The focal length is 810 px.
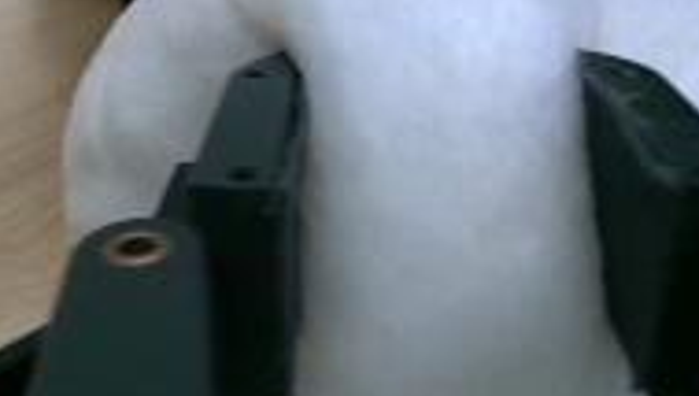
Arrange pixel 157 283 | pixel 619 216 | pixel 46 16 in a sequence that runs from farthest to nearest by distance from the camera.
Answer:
pixel 46 16 → pixel 619 216 → pixel 157 283

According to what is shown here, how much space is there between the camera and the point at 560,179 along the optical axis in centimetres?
9.6

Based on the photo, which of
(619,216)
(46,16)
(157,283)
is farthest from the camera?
(46,16)

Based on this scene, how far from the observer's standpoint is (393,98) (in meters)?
0.096

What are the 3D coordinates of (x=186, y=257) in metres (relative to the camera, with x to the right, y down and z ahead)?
(-0.014, 0.005, 0.071)

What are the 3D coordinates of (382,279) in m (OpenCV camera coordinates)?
(0.004, 0.009, 0.095)

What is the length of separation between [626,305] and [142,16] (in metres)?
0.086

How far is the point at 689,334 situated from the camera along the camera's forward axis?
79 mm

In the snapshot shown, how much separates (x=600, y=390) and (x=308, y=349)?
1.36 inches

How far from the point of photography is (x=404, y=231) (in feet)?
0.309

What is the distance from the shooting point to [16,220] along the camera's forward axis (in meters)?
0.187

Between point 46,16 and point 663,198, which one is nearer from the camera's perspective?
point 663,198

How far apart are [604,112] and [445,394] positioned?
0.122ft

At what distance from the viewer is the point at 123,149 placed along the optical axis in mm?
129

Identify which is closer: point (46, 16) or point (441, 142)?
point (441, 142)

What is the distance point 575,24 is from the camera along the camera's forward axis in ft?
0.362

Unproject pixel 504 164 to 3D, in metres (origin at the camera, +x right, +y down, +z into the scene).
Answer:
(0.018, -0.004, 0.095)

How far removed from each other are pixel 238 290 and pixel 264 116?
2.0cm

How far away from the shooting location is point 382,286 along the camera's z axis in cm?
9.5

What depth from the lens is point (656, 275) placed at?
0.079 metres

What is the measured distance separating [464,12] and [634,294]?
0.048m

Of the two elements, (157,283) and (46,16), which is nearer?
(157,283)

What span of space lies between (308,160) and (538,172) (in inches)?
1.07
